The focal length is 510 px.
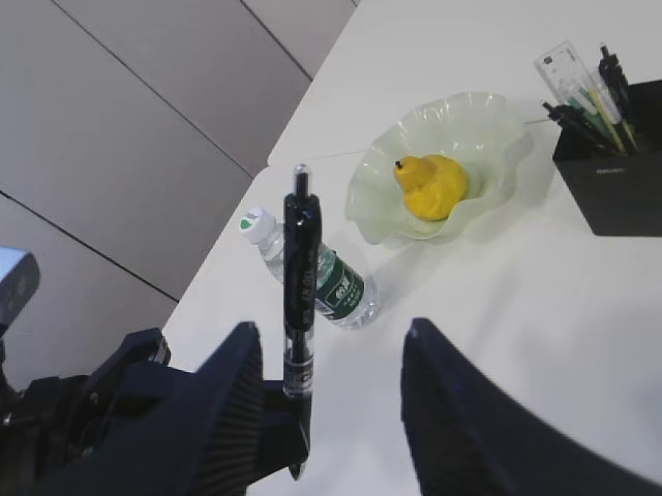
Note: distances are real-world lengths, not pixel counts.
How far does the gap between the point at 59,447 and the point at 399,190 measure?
1.609 feet

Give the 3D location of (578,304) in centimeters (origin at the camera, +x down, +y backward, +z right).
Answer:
(6.3, -42.1, 20.2)

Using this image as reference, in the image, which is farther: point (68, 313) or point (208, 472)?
point (68, 313)

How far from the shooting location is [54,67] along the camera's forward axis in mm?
1023

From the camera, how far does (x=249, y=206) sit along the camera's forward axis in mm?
922

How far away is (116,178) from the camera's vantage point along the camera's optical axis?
1.114 meters

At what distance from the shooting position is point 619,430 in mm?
349

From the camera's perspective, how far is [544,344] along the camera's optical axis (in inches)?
16.48

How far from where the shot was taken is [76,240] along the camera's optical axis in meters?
1.071

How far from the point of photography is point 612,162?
0.368 meters

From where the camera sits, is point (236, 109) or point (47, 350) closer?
point (47, 350)

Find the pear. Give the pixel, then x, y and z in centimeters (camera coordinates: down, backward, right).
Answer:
[430,187], at (-4.3, -54.5, 10.5)

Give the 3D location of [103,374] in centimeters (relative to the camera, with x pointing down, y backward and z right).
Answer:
(7.7, -26.9, -12.0)

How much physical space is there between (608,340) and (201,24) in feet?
3.768

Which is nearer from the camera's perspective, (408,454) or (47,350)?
(408,454)

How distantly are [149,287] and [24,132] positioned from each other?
412 millimetres

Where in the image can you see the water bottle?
[342,290]

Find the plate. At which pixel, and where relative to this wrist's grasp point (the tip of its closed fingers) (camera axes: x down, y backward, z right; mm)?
[486,124], offset (-145, -468, 179)

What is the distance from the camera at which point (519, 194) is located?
533mm

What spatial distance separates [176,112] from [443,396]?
1.216 m
